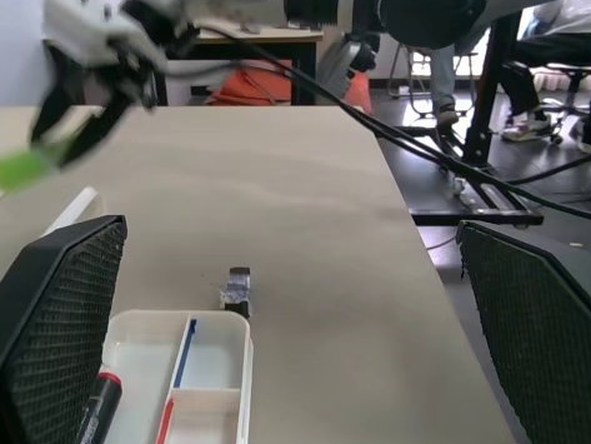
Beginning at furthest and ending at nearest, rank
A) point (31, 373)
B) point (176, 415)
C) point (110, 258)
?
1. point (176, 415)
2. point (110, 258)
3. point (31, 373)

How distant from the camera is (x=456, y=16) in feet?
1.049

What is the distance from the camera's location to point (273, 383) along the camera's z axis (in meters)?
0.288

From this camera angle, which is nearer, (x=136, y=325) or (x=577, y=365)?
(x=577, y=365)

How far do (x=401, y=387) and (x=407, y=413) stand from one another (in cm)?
1.9

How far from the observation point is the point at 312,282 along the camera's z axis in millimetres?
370

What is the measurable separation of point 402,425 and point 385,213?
0.791 feet

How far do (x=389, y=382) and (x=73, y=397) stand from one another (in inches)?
9.57

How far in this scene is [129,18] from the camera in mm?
314

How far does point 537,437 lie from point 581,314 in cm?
2.2

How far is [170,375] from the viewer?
28.5cm

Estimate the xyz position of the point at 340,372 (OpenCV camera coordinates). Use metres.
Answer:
(0.026, 0.088, 0.295)

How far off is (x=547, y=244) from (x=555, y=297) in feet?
0.037

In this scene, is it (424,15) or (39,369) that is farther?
(424,15)

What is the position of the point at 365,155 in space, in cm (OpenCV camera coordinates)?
(8.4, -8.1, 60.2)

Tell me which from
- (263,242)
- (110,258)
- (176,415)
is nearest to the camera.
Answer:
(110,258)

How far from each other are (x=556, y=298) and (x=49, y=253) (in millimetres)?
75

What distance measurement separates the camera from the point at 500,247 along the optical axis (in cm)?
9.0

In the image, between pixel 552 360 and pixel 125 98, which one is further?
pixel 125 98

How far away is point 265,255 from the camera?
0.398 meters

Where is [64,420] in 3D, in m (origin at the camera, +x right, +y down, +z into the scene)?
(-0.033, 0.029, 0.069)

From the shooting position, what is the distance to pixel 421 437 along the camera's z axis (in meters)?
0.258

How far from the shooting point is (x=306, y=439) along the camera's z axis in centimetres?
25.5
